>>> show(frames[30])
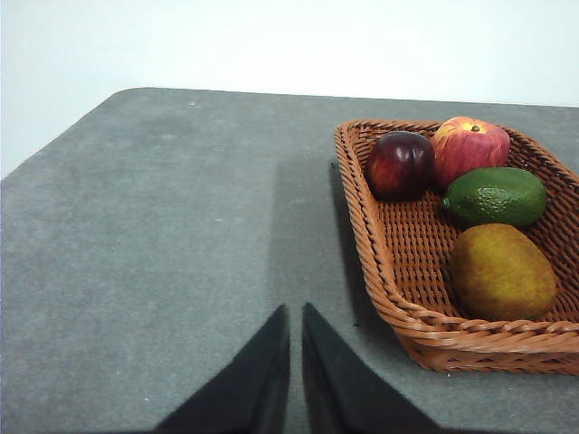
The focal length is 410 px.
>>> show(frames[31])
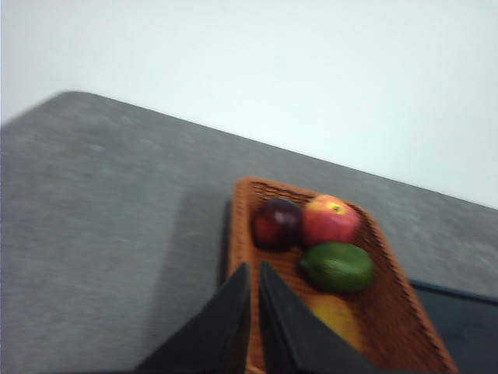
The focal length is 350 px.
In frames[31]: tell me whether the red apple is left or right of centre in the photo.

Right.

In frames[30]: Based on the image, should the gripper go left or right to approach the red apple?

Right.

